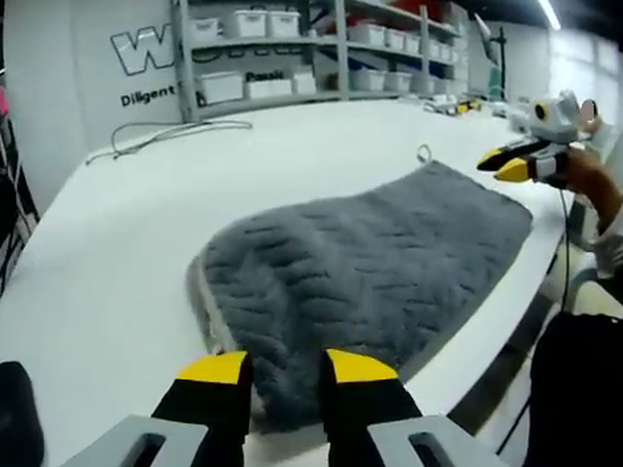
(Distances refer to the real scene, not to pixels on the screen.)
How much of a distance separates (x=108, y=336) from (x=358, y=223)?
0.755 ft

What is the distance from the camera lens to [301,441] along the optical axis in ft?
0.384

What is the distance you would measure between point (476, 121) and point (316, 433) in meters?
1.321

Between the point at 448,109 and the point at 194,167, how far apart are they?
1142 mm

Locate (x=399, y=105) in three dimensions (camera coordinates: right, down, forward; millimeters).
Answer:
(477, -666, 1327)

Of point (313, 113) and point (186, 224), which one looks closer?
point (186, 224)

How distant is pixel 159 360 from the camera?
6.07 inches

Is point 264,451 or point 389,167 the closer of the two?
point 264,451

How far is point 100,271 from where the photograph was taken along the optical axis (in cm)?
22.9

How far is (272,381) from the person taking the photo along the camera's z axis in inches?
4.77

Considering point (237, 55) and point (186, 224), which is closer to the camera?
point (186, 224)

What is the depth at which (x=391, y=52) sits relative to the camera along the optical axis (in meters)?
2.834

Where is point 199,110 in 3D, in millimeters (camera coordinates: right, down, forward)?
(-928, -1041, 2082)

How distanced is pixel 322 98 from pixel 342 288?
2.808 meters

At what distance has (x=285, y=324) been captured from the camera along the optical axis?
0.150 m

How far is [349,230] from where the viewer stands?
23.6 centimetres

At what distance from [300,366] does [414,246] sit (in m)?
0.139

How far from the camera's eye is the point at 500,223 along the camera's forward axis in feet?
0.816

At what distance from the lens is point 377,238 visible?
0.753 ft

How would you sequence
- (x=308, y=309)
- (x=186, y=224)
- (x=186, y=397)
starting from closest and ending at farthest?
(x=186, y=397)
(x=308, y=309)
(x=186, y=224)

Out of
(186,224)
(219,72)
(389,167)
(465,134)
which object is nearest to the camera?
(186,224)

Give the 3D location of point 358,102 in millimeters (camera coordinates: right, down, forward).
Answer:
(258, -679, 1352)

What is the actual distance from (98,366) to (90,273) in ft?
0.421
